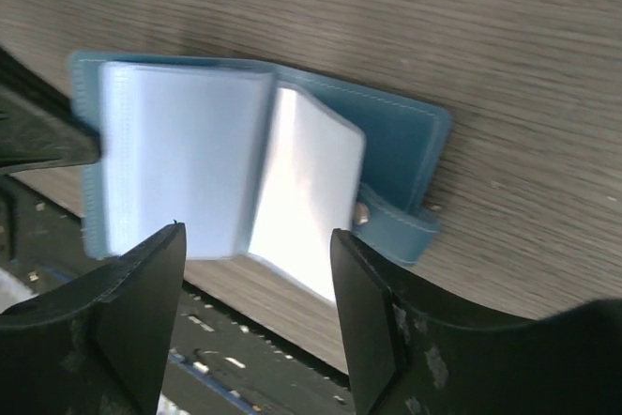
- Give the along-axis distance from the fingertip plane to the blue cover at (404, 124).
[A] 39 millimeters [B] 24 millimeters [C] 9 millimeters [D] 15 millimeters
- [A] 39 millimeters
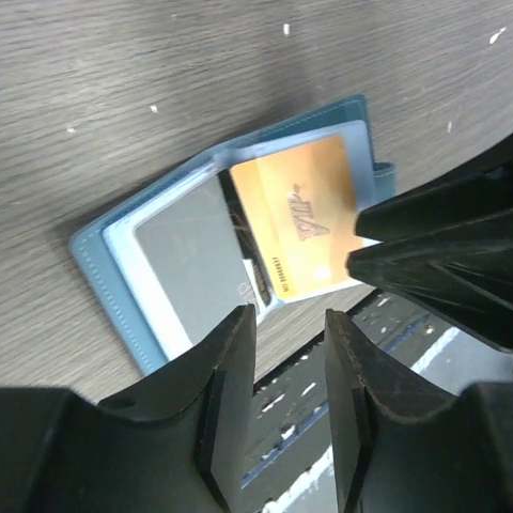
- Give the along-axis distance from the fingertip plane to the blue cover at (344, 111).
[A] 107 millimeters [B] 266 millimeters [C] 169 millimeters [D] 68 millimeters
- [A] 107 millimeters
